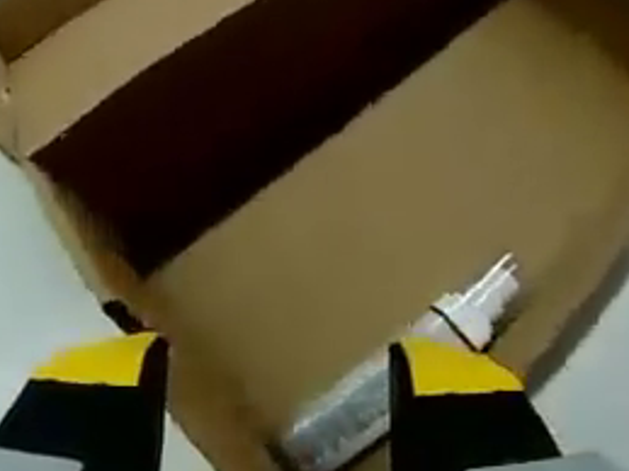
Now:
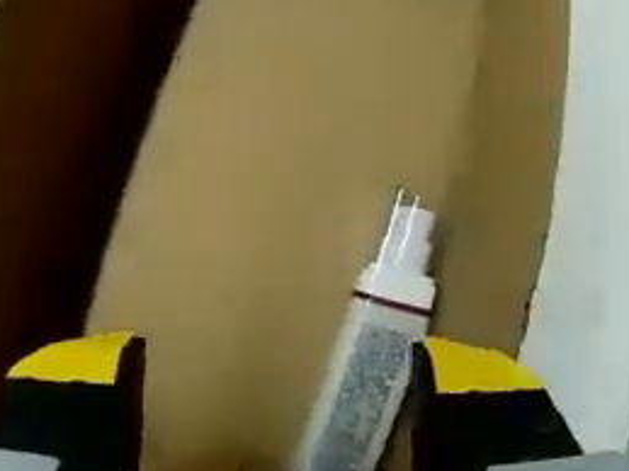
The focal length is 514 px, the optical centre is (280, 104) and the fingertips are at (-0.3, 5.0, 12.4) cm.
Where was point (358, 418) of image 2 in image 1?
[371, 404]
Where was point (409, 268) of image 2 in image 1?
[482, 313]
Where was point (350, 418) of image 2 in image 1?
[365, 401]
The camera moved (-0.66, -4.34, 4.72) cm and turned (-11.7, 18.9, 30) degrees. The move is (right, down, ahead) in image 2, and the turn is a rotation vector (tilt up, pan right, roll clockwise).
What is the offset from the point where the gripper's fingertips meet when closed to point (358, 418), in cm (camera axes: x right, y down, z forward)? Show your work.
Match in image 1: (371, 404)
Lens distortion: too large to triangulate
Depth ≈ 14.3 cm
Right of the camera ≈ 2.5 cm
Down from the camera ≈ 10.2 cm
Offset = (right, down, depth) − fingertips = (2.5, 10.2, 14.3) − (-0.3, 5.0, 12.4) = (2.8, 5.2, 1.9) cm
Between the fingers? no
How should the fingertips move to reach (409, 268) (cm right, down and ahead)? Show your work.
Match in image 1: (482, 313)
Lens distortion: large, but it mostly cancels out here
Corrected for the turn = (482, 313) rotated by (11.7, -18.9, -30) degrees = (346, 119)
Disparity in y = 119 − 268 = -149 px
Pixels from centre = 119 − 104 = 15 px
Depth = (focal length × move down − pixels from centre × move ahead) / disparity = (514 × (-4.34) − 15 × 4.72) / (-149) = (-2230.76 − 70.8) / (-149) = -2301.56 / (-149) = 15.4 cm
Right of the camera ≈ 4.1 cm
Down from the camera ≈ 5.2 cm
Offset = (right, down, depth) − fingertips = (4.1, 5.2, 15.4) − (-0.3, 5.0, 12.4) = (4.4, 0.2, 3.0) cm
Between the fingers? no
